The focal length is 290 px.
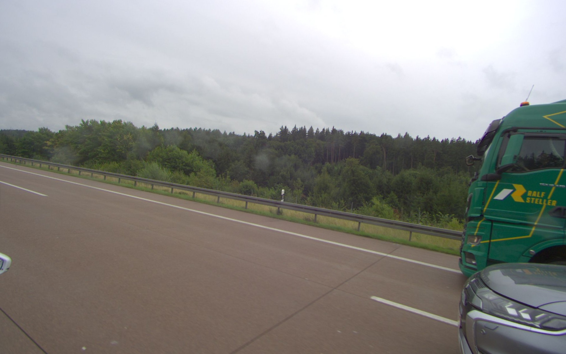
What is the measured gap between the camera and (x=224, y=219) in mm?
10813

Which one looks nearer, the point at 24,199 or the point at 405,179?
the point at 24,199

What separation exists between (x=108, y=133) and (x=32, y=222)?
78.9 meters

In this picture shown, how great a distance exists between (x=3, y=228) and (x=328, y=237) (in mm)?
8038

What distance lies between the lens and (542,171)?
499 centimetres

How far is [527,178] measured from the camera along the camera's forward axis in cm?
505

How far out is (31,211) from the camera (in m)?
7.38

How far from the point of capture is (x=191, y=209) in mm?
12359

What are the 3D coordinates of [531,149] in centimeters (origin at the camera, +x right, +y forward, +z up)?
(424, 499, 59)

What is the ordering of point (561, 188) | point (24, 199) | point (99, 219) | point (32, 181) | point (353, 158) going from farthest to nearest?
point (353, 158) > point (32, 181) > point (24, 199) > point (99, 219) > point (561, 188)

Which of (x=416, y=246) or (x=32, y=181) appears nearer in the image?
(x=416, y=246)

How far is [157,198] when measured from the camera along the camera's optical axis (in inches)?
608

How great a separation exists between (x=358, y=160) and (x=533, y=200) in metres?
69.3

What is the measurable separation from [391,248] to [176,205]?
9.21 meters

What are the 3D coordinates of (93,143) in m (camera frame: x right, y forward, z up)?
(-48.57, 74.10, 10.20)

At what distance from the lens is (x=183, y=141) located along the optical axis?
239 ft

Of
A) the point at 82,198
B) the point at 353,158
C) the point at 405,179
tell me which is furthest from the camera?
the point at 405,179

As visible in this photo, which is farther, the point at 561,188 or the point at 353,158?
the point at 353,158

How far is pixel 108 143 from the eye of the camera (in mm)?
70401

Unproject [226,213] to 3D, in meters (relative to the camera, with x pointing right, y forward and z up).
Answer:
(-2.47, 12.50, -1.20)

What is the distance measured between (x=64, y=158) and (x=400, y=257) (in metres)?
82.6

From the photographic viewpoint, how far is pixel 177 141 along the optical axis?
2892 inches

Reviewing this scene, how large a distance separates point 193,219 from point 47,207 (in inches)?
160
